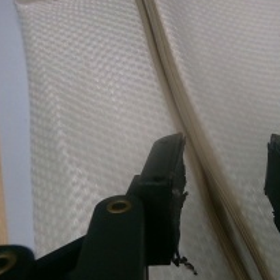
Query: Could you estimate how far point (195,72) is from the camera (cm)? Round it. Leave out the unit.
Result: 16
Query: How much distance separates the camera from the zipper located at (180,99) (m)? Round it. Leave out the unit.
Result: 0.15
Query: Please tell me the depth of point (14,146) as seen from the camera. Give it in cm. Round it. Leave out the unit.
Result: 17
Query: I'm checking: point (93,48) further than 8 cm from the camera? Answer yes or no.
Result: yes
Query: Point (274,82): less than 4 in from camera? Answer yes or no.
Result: no
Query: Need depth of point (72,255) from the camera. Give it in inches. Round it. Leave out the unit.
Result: 3
